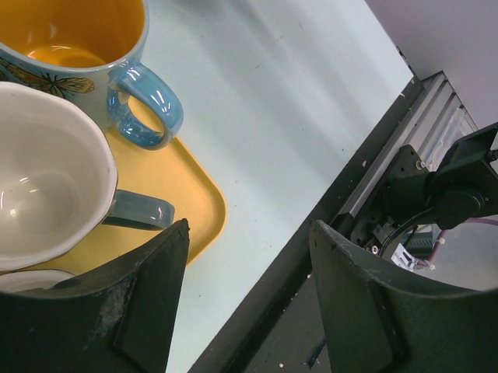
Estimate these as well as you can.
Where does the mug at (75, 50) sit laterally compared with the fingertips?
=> 141 millimeters left
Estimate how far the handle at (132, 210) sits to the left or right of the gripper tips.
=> 61 millimeters left
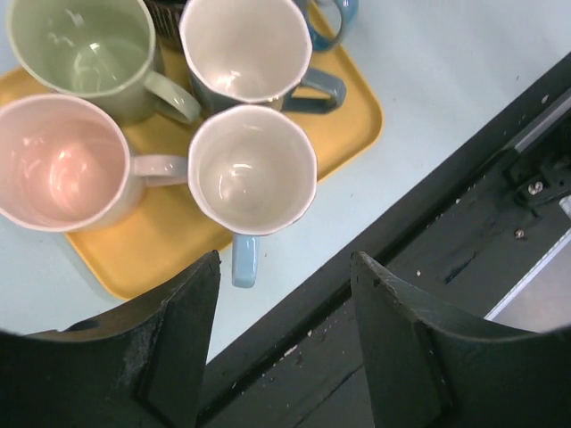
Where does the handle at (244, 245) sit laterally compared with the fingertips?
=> 26 millimeters left
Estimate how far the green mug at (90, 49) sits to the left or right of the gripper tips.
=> 167 millimeters left
